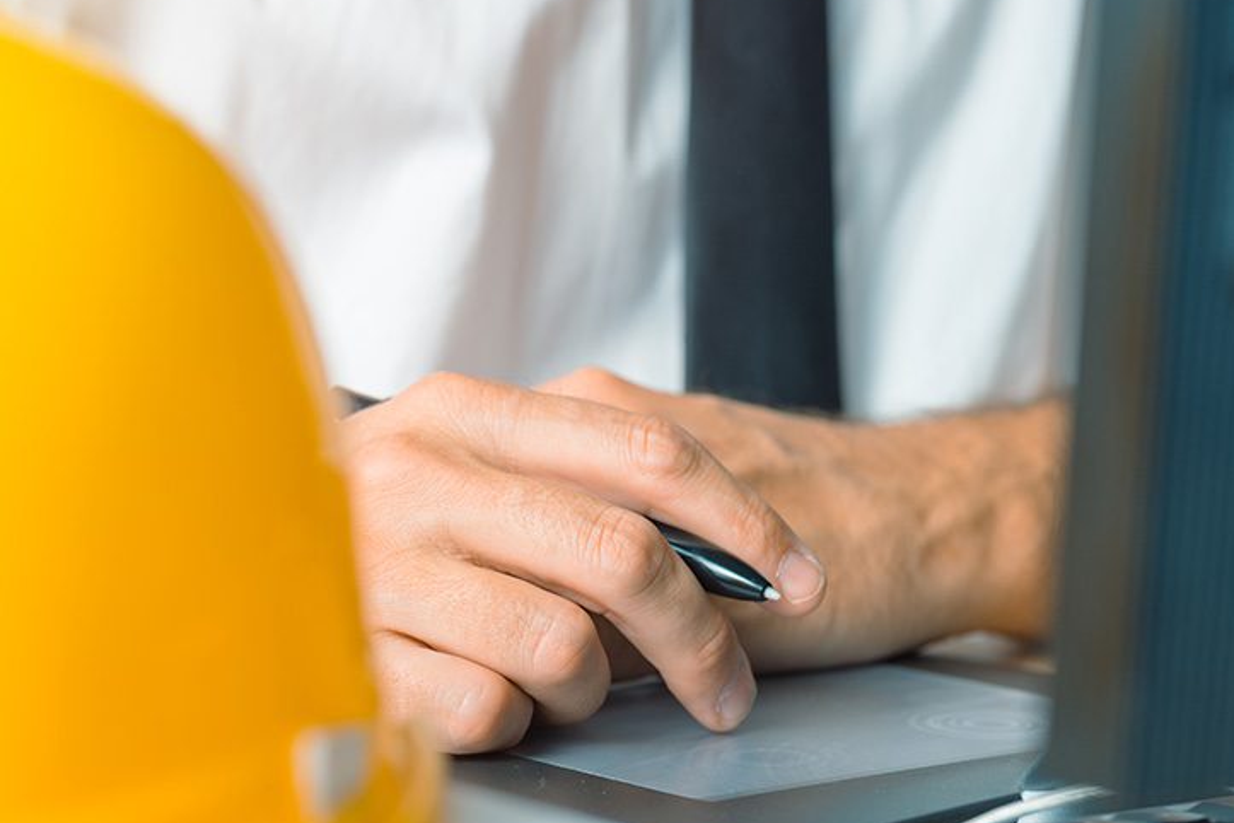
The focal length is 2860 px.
camera depth of the black pen: 62.8cm
the point at (961,554) camera depth: 83.0cm
estimated depth of the point at (193,670): 43.3cm
the point at (1228,687) distance from the black pen at (717,567): 21.1cm
